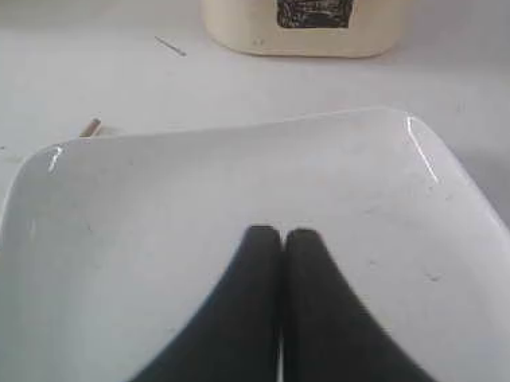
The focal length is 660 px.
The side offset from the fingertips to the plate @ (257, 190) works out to 0.011 meters left.
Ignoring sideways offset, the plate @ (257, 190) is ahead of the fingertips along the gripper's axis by 0.233 meters.
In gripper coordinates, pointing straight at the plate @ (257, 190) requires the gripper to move down.
